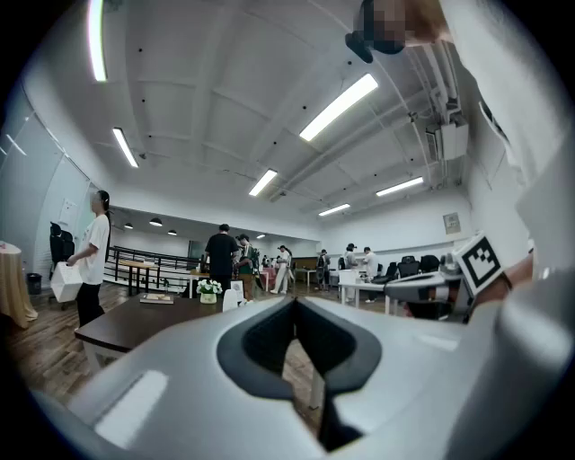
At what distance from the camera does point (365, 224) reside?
15.175ft

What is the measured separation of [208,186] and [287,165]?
2560 mm

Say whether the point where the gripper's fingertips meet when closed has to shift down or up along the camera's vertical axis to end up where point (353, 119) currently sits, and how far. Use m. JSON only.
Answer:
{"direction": "up", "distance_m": 2.095}

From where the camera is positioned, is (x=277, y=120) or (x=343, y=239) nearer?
(x=277, y=120)

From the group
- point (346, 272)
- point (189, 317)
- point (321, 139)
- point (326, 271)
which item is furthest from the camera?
point (326, 271)

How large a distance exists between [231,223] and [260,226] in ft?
3.214

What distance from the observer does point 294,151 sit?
2952 millimetres

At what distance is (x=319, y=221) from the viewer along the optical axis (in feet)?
20.712

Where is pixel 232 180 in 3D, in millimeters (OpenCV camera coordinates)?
(-1851, -1584, 4041)

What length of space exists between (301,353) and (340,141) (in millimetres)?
3577

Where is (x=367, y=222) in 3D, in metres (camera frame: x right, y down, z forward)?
(2.838, -0.248, 4.578)

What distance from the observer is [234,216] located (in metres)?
4.150

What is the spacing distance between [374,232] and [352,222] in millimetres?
945

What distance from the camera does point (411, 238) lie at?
130.37 inches

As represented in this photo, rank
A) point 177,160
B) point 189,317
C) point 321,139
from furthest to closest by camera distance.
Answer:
point 177,160, point 321,139, point 189,317

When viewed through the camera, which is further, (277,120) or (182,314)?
(277,120)

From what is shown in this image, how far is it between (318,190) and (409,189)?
2831 millimetres

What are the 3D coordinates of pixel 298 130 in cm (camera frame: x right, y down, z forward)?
(18.2, -198.4, 237.2)

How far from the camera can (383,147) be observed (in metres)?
2.395

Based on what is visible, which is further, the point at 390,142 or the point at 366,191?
the point at 366,191

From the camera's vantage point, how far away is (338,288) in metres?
4.885

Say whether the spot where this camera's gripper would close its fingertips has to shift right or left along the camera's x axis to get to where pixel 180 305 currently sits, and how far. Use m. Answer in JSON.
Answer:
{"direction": "left", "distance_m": 0.756}

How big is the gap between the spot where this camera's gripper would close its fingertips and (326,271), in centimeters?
501.9

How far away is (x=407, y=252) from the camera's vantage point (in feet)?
11.201

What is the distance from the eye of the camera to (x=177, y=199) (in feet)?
10.567

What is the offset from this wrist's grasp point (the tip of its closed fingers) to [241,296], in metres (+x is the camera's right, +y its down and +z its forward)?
(-0.412, 0.514, 0.916)

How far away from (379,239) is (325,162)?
3182mm
